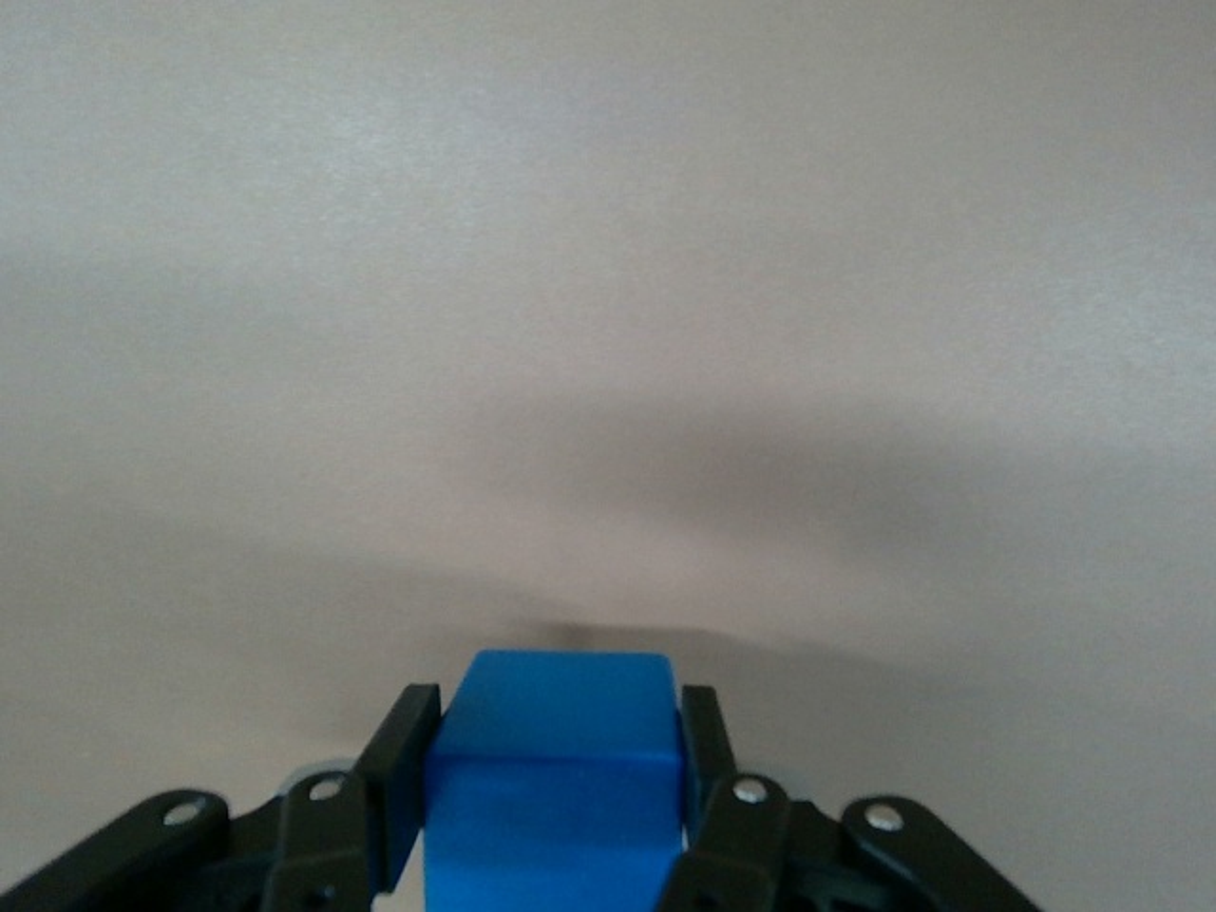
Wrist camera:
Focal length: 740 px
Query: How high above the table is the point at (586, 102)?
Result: about 0.0 cm
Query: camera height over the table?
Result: about 20.6 cm
